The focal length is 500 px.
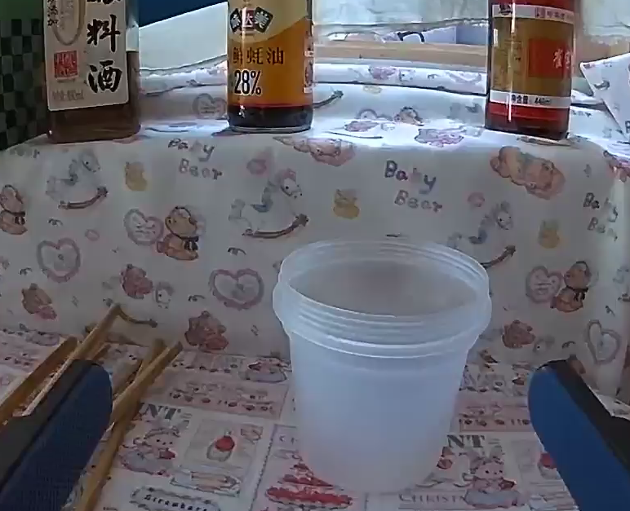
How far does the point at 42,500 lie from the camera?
0.225 ft

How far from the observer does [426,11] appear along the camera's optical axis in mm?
275

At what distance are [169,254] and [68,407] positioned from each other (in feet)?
0.799

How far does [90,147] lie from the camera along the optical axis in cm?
29.5

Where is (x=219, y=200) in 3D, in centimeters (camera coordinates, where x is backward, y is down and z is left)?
(-29.9, -3.3, 5.8)

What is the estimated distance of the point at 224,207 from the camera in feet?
0.987

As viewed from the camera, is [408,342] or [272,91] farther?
[272,91]

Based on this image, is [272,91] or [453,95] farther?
[453,95]

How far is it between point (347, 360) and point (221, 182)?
150 millimetres

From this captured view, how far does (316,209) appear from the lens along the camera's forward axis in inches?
11.80

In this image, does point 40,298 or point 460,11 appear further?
point 40,298

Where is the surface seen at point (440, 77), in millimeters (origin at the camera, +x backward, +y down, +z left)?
(-384, -146, -103)

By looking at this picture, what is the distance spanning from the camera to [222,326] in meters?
0.335

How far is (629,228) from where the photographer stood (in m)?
0.275

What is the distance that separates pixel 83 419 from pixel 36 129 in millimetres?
322

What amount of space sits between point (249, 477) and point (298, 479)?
2.4 cm

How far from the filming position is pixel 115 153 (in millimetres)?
295
